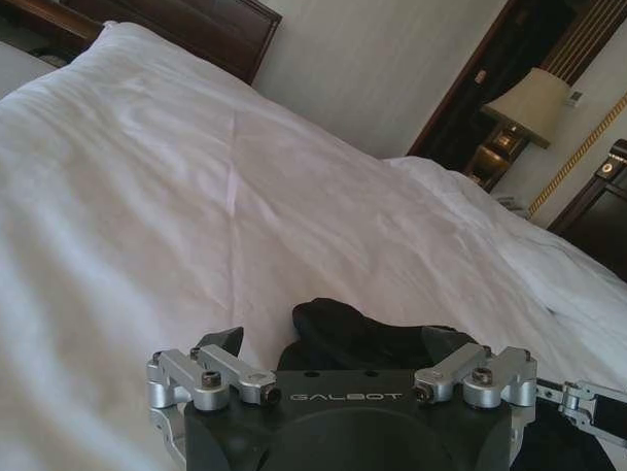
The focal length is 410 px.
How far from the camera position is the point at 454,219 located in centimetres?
120.6

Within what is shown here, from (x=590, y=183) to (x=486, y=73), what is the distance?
5.482 feet

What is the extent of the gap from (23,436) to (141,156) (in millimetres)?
414

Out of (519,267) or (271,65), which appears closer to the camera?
(519,267)

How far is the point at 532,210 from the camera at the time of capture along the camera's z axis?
2.30 m

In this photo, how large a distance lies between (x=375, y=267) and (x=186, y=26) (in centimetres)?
243.5

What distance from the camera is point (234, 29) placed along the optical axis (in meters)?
2.53

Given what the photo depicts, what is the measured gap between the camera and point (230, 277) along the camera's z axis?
383 mm

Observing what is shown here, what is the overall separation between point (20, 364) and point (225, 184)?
372mm

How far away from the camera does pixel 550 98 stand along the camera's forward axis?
85.71 inches

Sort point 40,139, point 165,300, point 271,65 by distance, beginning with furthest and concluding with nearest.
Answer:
1. point 271,65
2. point 40,139
3. point 165,300

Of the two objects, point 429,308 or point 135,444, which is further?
point 429,308

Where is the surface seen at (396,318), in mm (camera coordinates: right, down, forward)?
(105, 105, 508)

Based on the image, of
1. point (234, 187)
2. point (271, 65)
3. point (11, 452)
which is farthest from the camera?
point (271, 65)

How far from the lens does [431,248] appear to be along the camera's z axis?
31.85 inches

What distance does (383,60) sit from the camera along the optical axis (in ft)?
10.71

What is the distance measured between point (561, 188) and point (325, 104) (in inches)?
74.46

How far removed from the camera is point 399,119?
3.54 m

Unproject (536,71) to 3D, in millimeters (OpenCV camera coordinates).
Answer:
(1213, -889, 2210)

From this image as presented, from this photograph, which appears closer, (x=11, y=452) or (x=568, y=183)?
(x=11, y=452)

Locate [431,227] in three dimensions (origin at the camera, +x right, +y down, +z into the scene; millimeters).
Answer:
(272, -18, 935)

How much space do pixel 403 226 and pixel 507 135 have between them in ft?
6.05

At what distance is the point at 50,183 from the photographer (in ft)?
1.25
